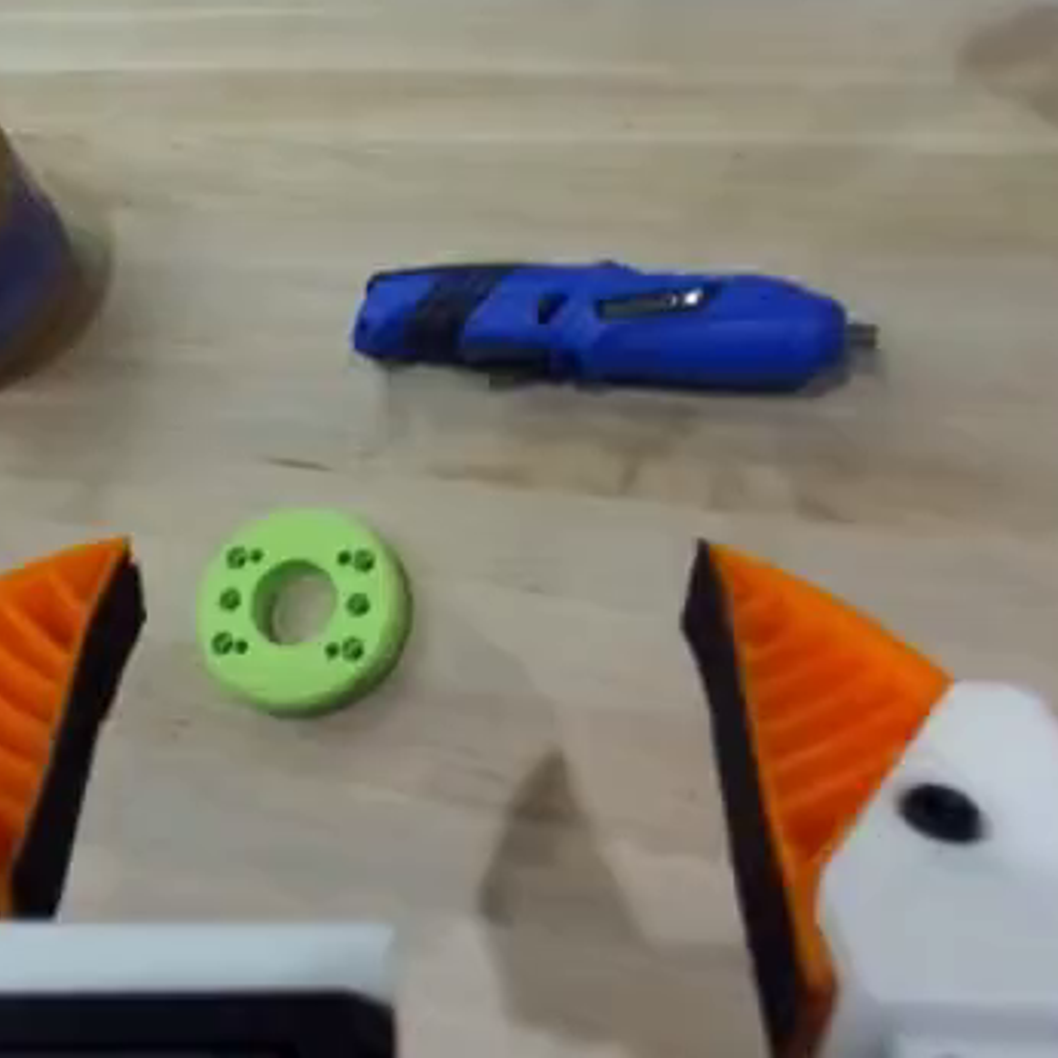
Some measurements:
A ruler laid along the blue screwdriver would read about 21.9 centimeters.
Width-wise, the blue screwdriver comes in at 5.0 centimeters.
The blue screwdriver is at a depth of 46.1 centimeters.
